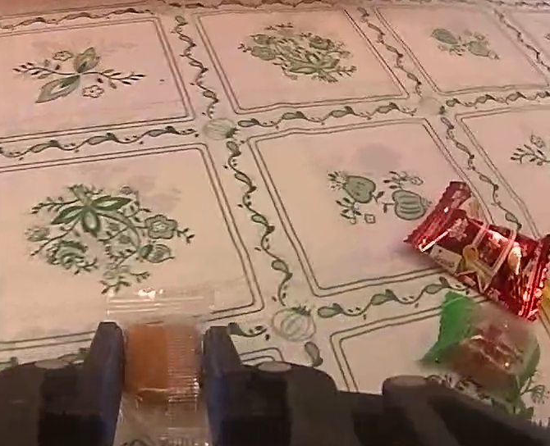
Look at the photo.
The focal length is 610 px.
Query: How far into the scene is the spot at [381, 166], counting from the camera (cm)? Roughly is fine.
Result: Approximately 24 centimetres.
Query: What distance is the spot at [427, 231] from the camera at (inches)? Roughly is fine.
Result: Approximately 8 inches.
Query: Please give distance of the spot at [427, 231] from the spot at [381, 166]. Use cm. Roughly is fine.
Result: Approximately 4 centimetres.
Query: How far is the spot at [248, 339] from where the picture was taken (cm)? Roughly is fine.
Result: Approximately 18 centimetres.
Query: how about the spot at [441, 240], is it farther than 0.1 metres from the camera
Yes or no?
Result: Yes.
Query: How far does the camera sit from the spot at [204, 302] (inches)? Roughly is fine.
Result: Approximately 7 inches.
